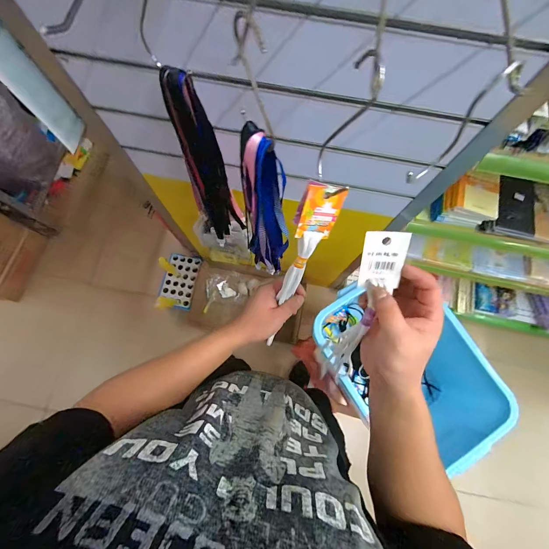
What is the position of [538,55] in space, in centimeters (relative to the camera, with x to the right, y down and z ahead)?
(28.6, -23.7, 31.0)

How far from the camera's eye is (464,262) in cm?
100.0

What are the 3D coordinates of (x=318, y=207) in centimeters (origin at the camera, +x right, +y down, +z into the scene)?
(4.5, -6.9, 29.3)

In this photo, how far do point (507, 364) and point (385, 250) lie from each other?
1.775 metres

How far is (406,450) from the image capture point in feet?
1.038

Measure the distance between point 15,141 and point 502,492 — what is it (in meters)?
2.859

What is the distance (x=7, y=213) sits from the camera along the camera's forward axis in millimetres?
1380

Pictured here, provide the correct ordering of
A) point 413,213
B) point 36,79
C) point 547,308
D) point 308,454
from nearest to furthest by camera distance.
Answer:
point 308,454 < point 36,79 < point 413,213 < point 547,308

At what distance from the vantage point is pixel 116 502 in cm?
19.0

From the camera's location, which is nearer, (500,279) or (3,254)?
(500,279)

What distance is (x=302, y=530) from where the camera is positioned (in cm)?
20.9

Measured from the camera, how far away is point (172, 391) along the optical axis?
1.319ft

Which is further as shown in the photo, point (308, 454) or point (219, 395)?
point (219, 395)

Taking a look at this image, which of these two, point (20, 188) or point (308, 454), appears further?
point (20, 188)

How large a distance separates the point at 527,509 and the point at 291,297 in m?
1.908

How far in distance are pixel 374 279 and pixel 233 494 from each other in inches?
8.90

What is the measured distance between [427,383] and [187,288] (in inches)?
40.52

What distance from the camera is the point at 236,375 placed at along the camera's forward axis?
17.89 inches

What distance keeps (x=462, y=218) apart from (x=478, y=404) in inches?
20.02

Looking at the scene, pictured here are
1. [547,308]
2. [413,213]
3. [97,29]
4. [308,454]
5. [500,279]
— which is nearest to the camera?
[308,454]

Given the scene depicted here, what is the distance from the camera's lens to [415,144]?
0.485 metres

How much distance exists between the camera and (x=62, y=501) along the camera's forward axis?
18.7 cm

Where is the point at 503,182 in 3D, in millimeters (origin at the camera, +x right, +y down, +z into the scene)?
(581, -233, 726)
